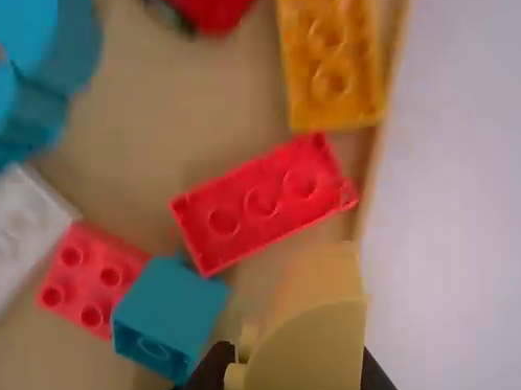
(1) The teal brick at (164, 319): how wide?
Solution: My estimate is 3.2 centimeters.
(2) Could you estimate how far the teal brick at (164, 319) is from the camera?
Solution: Approximately 13.9 centimeters.
